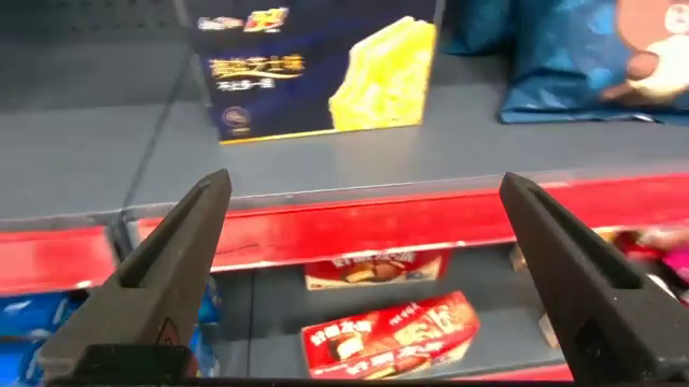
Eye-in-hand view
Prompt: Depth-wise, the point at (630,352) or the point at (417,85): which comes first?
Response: The point at (630,352).

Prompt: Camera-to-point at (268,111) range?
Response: 0.270 m.

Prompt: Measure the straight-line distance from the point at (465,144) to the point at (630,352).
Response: 0.225 m.

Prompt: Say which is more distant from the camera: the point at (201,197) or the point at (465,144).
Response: The point at (465,144).

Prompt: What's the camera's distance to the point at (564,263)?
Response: 0.088 m.

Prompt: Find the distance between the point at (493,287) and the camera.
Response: 0.662 m.

